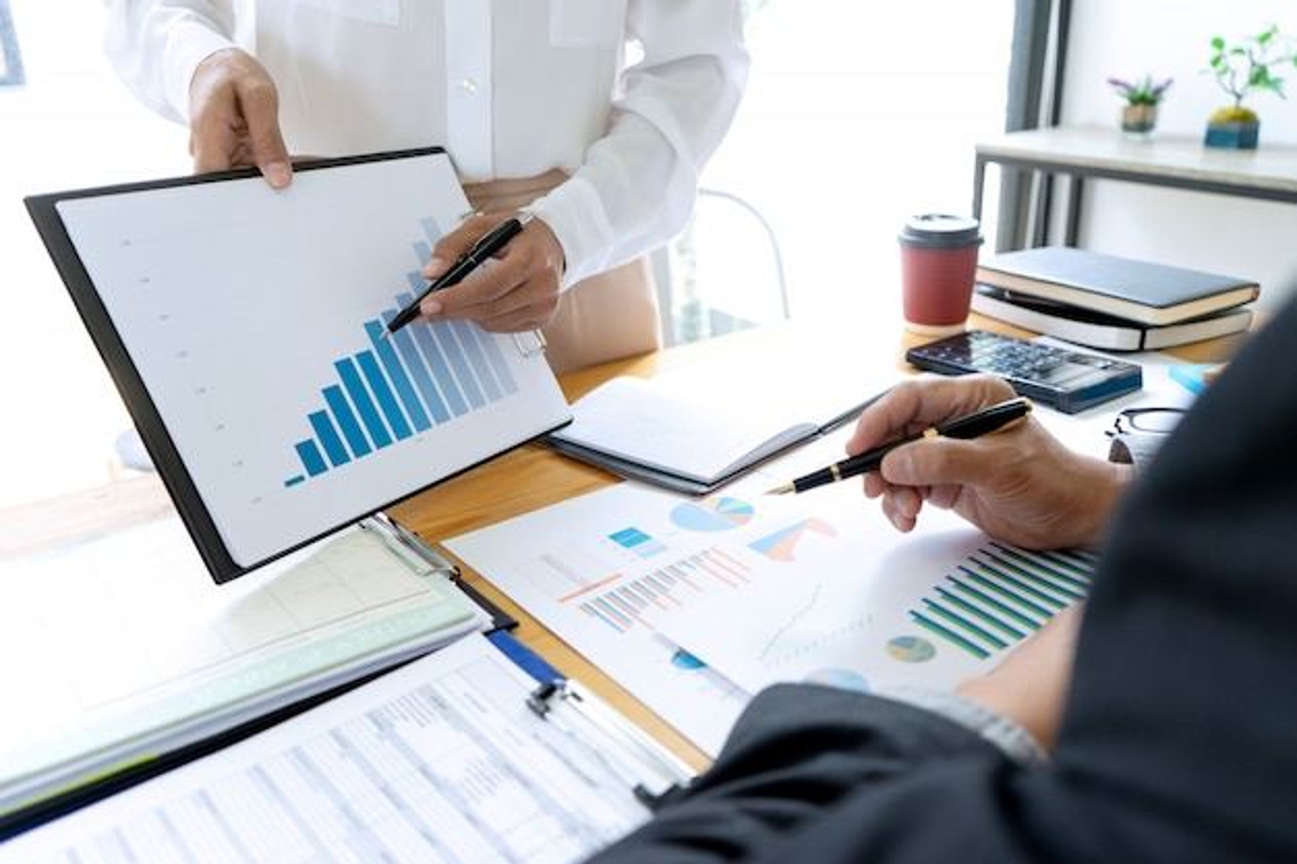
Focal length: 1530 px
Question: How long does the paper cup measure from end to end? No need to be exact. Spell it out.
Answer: nine centimetres

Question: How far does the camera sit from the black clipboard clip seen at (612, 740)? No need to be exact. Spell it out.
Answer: sixty-seven centimetres

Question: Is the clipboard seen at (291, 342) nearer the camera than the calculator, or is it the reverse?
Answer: the clipboard

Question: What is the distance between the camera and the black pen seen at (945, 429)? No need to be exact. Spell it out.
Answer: eighty-two centimetres

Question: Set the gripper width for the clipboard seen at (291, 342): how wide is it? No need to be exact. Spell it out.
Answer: twenty-three centimetres

